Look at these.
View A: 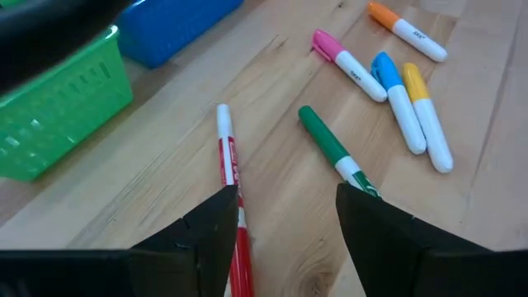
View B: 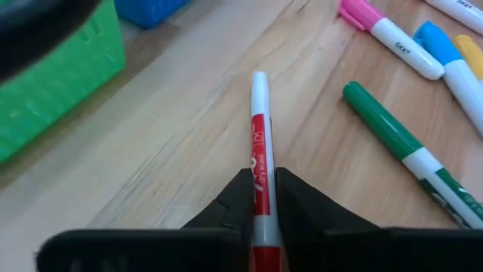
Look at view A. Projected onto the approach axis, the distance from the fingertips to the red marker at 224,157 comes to 0.053 m.
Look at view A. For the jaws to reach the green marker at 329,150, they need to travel 0.028 m right, 0.001 m up and 0.053 m forward.
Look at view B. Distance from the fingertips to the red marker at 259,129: 0.025 m.
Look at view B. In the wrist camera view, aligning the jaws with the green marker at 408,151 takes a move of 0.065 m right and 0.012 m up.
